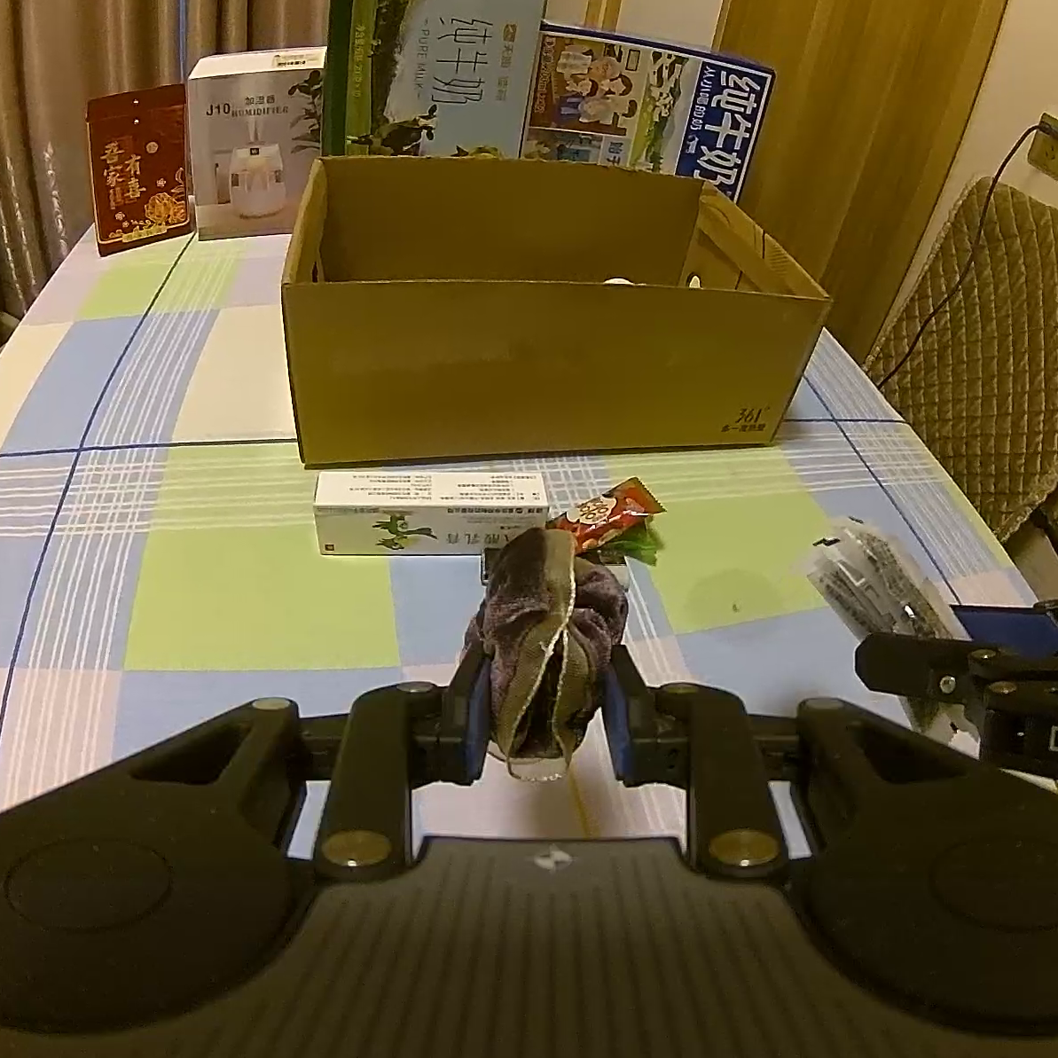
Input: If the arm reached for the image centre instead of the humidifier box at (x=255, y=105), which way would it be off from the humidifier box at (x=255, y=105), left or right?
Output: right
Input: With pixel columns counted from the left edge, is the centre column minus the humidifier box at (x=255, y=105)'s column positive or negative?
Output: positive
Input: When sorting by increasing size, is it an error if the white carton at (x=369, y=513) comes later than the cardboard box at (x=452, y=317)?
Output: yes
